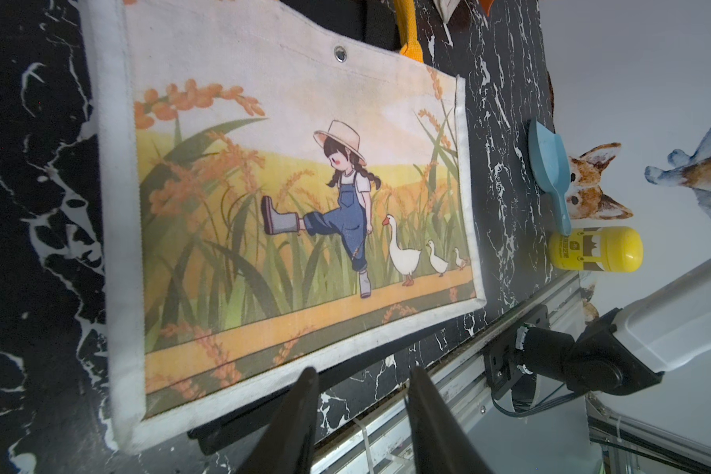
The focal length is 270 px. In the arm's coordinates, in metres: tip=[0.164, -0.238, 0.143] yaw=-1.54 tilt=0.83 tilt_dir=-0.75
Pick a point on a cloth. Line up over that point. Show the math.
Cloth: pixel (343, 221)
Where the gripper would land: (268, 321)
Error right in the image ≈ 0.059 m
Error up in the image ≈ 0.067 m
Image right, in the arm's axes = (cos(yaw), sin(yaw)) = (cos(-1.54), sin(-1.54)) = (0.031, -1.000)
Image up, in the arm's axes = (-sin(yaw), cos(yaw)) = (1.000, 0.031)
Move = error right × image right + error up × image up = 0.059 × (0.031, -1.000) + 0.067 × (1.000, 0.031) = (0.069, -0.057) m
New position = tip + move = (0.164, -0.238) + (0.069, -0.057) = (0.233, -0.295) m
Length of the move = √(0.069² + (-0.057)²) = 0.089 m
Lined up already (within 0.02 m)? 0.089 ≥ 0.02, so no
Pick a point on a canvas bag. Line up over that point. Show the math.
Canvas bag: pixel (221, 81)
Where the gripper would land: (268, 321)
Error right in the image ≈ -0.035 m
Error up in the image ≈ 0.143 m
Image right, in the arm's axes = (cos(yaw), sin(yaw)) = (cos(-1.54), sin(-1.54)) = (0.031, -1.000)
Image up, in the arm's axes = (-sin(yaw), cos(yaw)) = (1.000, 0.031)
Move = error right × image right + error up × image up = -0.035 × (0.031, -1.000) + 0.143 × (1.000, 0.031) = (0.142, 0.039) m
New position = tip + move = (0.164, -0.238) + (0.142, 0.039) = (0.306, -0.199) m
Length of the move = √(0.142² + 0.039²) = 0.147 m
Lined up already (within 0.02 m)? 0.147 ≥ 0.02, so no
